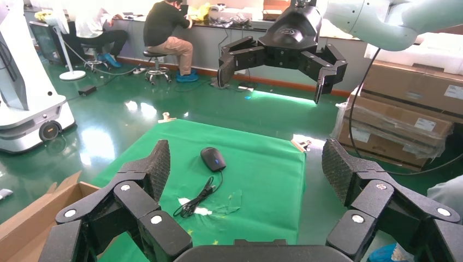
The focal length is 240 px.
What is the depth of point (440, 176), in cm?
185.8
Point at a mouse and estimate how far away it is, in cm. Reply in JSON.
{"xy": [213, 158], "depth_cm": 74.7}
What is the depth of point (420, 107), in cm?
168.1
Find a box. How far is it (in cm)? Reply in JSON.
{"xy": [421, 89], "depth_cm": 162.8}
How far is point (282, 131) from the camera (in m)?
2.38
